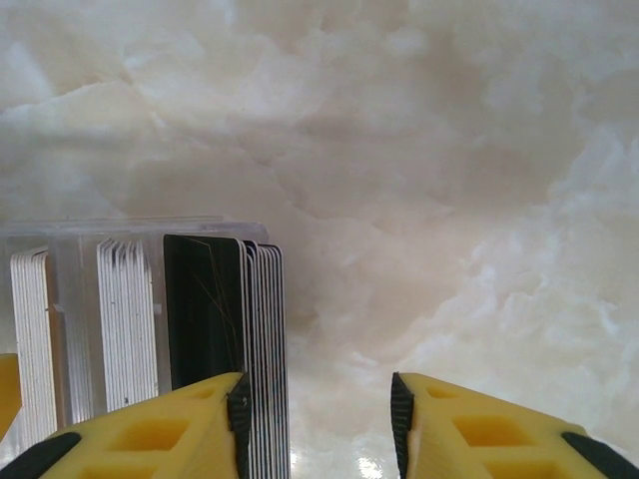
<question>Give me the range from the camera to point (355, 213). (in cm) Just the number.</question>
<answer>17.5</answer>
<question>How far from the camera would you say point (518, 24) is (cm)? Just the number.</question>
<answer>17.4</answer>
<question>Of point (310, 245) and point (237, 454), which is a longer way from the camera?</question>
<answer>point (310, 245)</answer>
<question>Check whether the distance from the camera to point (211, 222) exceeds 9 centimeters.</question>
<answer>yes</answer>
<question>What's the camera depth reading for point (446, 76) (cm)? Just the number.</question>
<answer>17.3</answer>
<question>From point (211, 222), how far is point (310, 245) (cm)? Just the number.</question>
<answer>4.4</answer>
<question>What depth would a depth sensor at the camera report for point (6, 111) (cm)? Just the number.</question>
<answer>16.2</answer>
